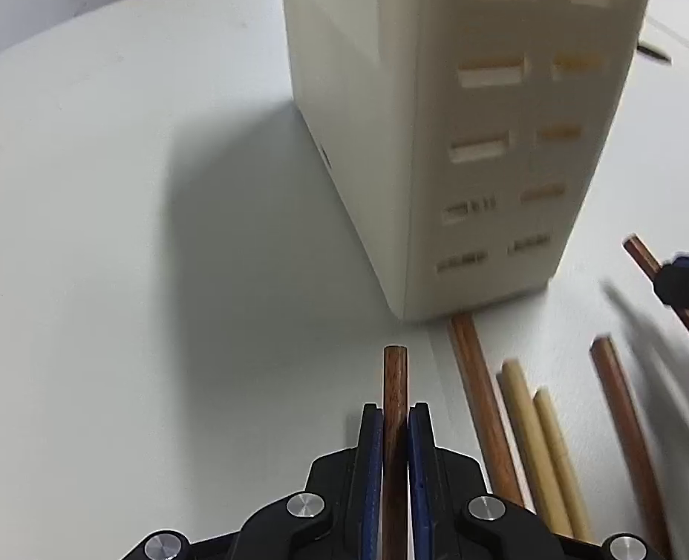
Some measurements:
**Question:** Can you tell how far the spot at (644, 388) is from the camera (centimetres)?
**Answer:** About 15 cm from the camera.

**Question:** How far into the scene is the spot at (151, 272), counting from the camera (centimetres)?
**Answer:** It's roughly 20 cm from the lens.

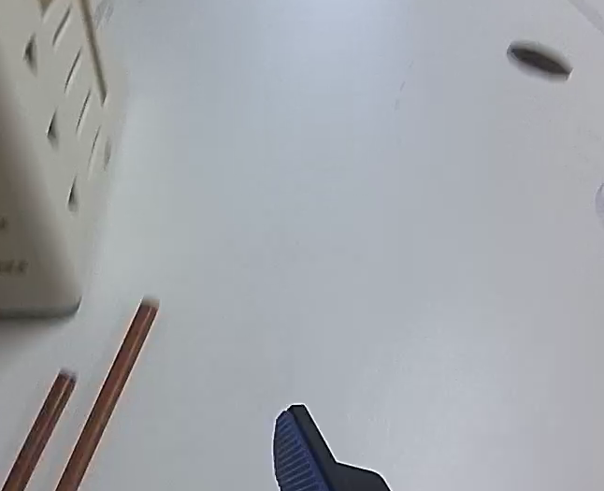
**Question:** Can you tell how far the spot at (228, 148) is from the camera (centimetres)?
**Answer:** About 32 cm from the camera.

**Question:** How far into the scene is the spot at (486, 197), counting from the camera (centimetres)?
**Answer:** It's roughly 30 cm from the lens.

